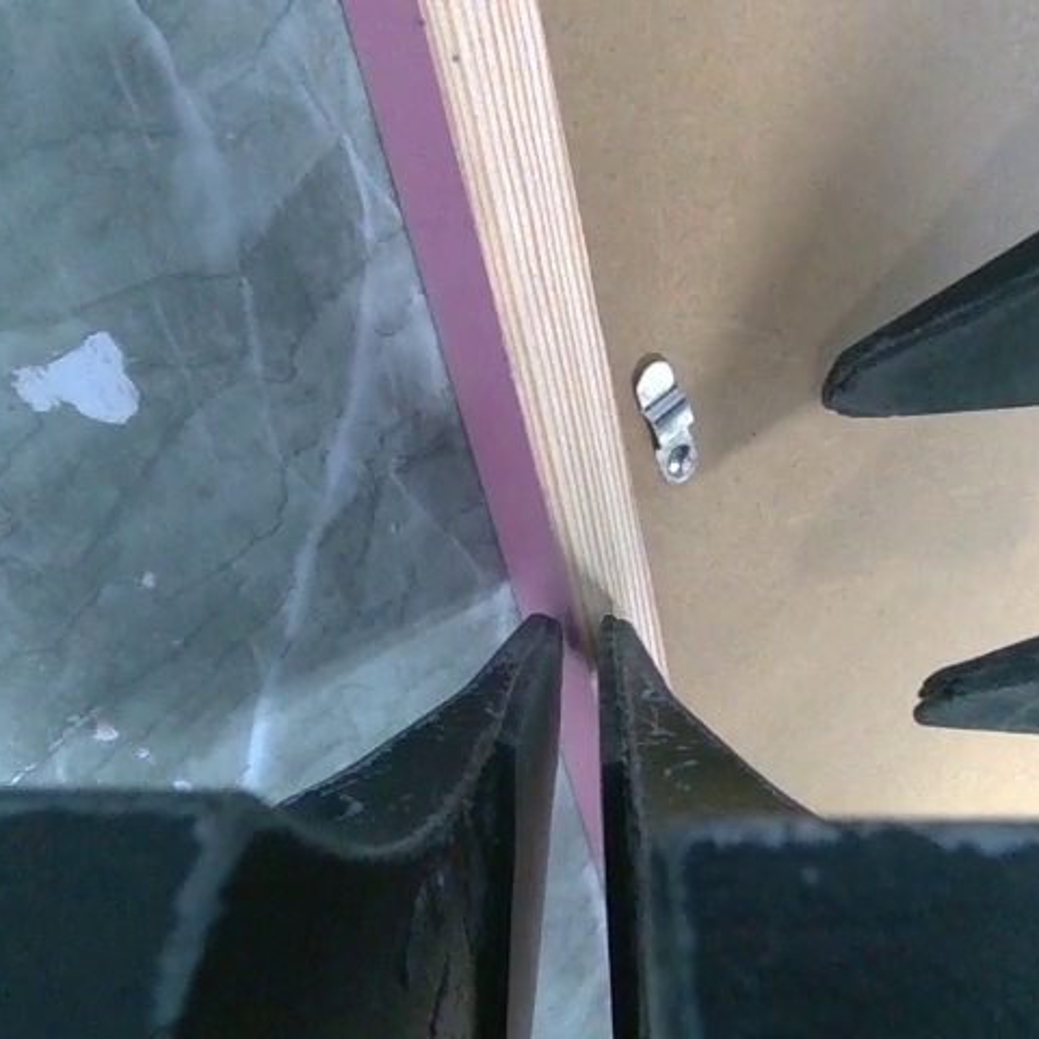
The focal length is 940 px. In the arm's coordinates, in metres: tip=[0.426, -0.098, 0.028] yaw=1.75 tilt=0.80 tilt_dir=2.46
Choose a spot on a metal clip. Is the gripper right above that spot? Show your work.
Metal clip: at (665, 405)
Going straight down, the gripper lands at: (521, 597)
Error right in the picture ≈ 0.022 m
Error up in the picture ≈ 0.033 m
Picture right, in the arm's axes = (cos(yaw), sin(yaw)) = (cos(1.75), sin(1.75)) = (-0.178, 0.984)
Picture up, in the arm's axes = (-sin(yaw), cos(yaw)) = (-0.984, -0.178)
Move = error right × picture right + error up × picture up = 0.022 × (-0.178, 0.984) + 0.033 × (-0.984, -0.178) = (-0.036, 0.016) m
Target = tip + move = (0.426, -0.098) + (-0.036, 0.016) = (0.390, -0.082) m
Distance to move = √((-0.036)² + 0.016²) = 0.039 m
Lined up (within 0.02 m)? 0.039 ≥ 0.02, so no
